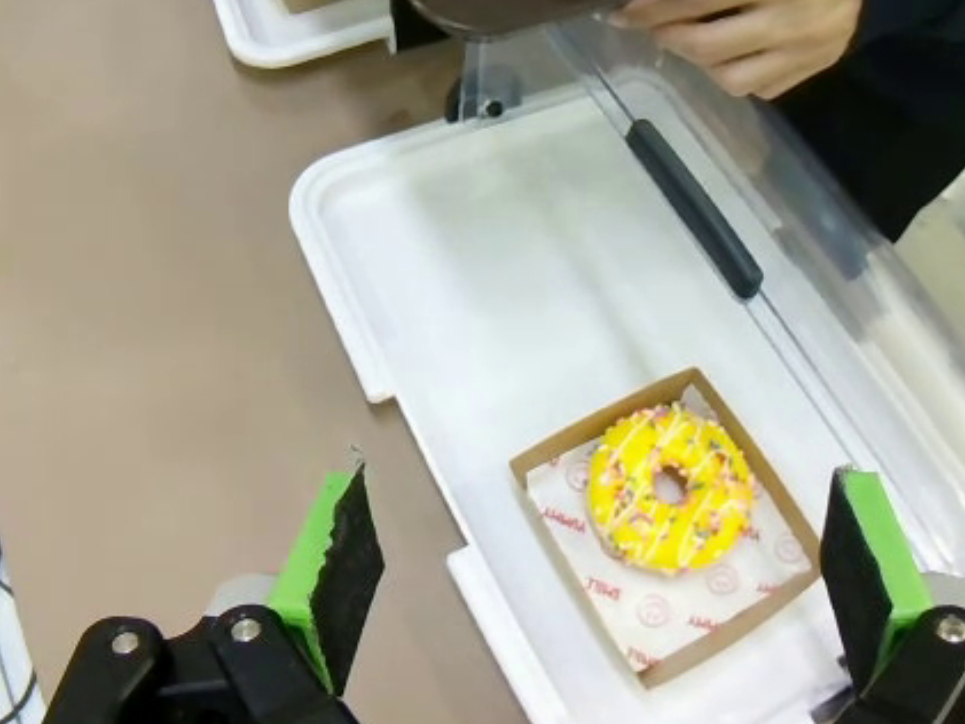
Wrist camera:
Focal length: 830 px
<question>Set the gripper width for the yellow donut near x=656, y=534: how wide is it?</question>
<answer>3.6 inches.</answer>
